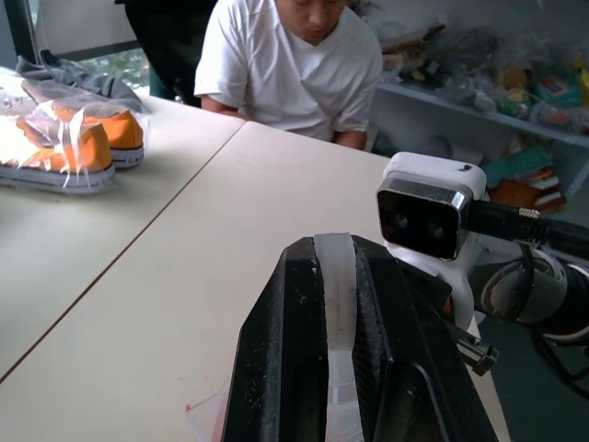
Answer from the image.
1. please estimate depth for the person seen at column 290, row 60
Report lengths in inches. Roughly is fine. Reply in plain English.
The estimated depth of the person seen at column 290, row 60 from the camera is 35 inches.
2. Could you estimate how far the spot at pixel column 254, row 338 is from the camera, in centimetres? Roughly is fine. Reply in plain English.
The z-distance from the camera to the spot at pixel column 254, row 338 is 6 centimetres.
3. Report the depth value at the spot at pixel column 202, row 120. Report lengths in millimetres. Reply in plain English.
The spot at pixel column 202, row 120 is at a depth of 706 millimetres.
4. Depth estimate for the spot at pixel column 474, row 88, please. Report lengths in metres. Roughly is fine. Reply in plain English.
The distance between the lens and the spot at pixel column 474, row 88 is 1.43 metres.
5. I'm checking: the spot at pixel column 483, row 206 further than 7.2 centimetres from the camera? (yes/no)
yes
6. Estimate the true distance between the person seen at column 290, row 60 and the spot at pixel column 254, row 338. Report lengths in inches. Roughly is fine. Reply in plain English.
The spot at pixel column 254, row 338 lies at a distance from the person seen at column 290, row 60 of about 36 inches.
